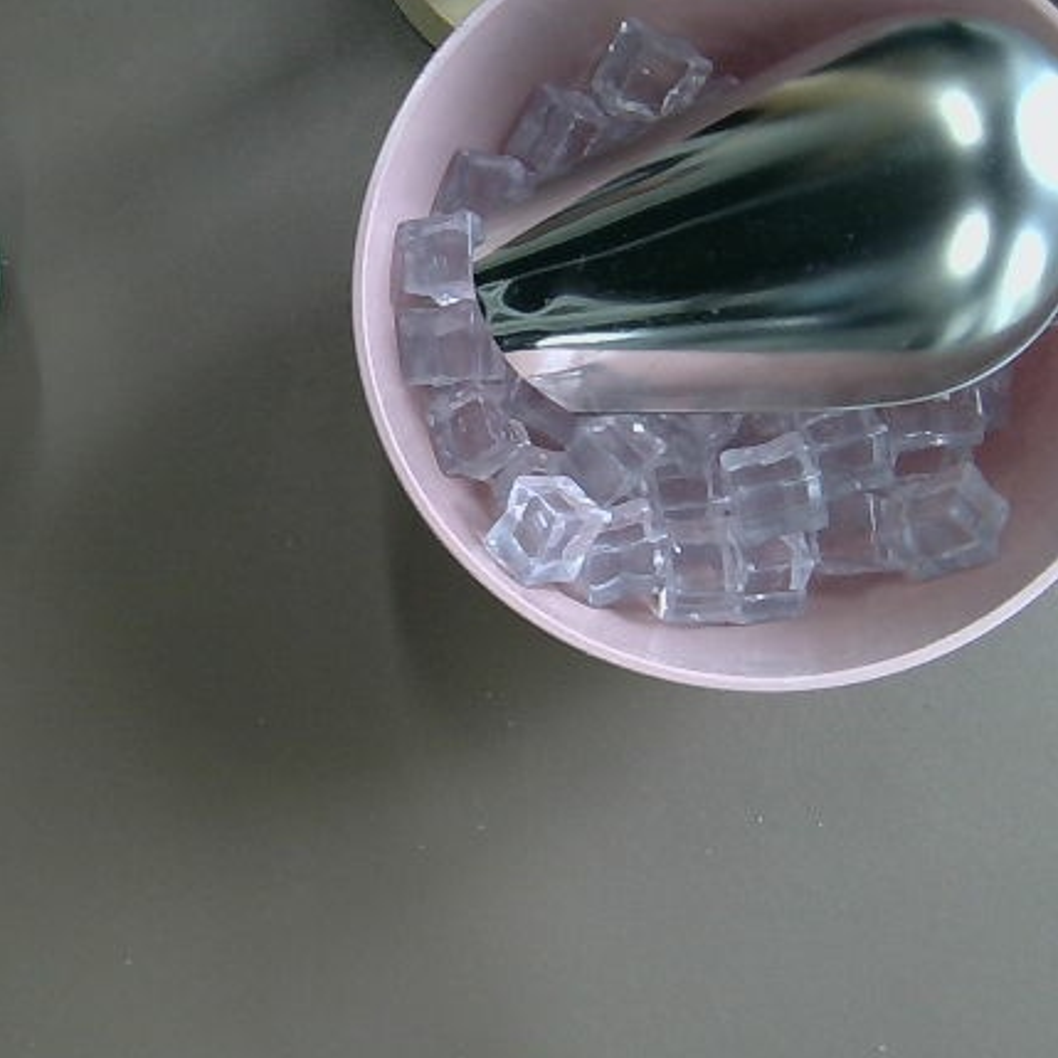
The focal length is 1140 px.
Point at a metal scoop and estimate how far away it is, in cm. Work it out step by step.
Position in the image: (859, 230)
Opposite edges: (771, 74), (919, 397)
Apparent size = √((919 − 771)² + (397 − 74)²) = 355 px
Real size ≈ 8.9 cm
Depth = focal length × real size ÷ apparent size = 1140 × 8.9 ÷ 355 = 28.6 cm
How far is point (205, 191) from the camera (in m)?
0.391
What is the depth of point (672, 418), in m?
0.312
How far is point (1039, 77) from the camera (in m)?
0.257
